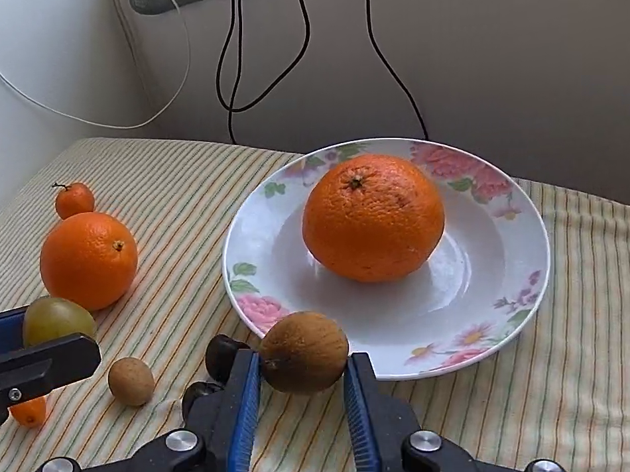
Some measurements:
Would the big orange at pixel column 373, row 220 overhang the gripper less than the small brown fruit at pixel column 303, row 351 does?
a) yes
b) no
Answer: b)
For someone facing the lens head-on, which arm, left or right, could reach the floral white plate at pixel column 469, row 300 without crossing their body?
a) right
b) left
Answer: b)
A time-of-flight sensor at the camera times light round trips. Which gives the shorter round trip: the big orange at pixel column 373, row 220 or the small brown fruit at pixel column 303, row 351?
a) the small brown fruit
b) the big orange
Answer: a)
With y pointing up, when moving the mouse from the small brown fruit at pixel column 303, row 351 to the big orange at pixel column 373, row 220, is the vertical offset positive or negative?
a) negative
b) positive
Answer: b)
